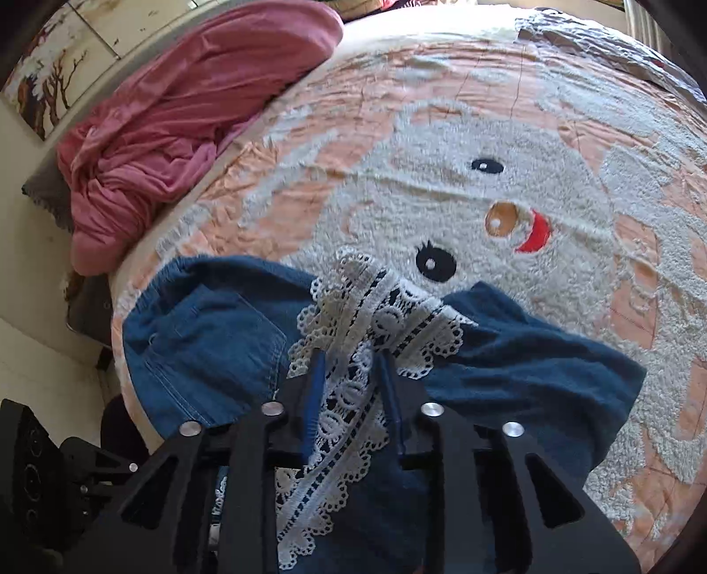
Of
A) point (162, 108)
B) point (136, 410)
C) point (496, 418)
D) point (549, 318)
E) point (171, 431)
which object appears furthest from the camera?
point (162, 108)

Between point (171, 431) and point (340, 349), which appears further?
point (171, 431)

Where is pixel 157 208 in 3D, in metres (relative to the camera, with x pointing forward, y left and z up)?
(0.499, 0.458, 0.191)

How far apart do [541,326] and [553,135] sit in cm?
21.3

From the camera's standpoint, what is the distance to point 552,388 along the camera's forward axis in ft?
0.33

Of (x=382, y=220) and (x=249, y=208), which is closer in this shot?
(x=382, y=220)

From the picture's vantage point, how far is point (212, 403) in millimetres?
170

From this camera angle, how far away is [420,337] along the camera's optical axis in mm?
120

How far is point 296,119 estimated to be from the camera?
1.369 ft

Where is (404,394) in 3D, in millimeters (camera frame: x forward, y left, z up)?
(85, -18, -35)

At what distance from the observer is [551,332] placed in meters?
0.11

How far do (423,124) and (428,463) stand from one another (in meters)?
0.32

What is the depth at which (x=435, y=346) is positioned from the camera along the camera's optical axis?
119 mm

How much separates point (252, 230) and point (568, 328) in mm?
302

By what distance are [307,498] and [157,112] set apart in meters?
0.76

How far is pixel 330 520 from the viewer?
105 mm

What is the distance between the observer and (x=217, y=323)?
0.623ft

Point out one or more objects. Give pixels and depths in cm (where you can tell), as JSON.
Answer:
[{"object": "pink blanket", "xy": [185, 115], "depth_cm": 45.7}, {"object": "pants", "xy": [207, 335], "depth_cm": 18.6}, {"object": "lace", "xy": [353, 389]}]
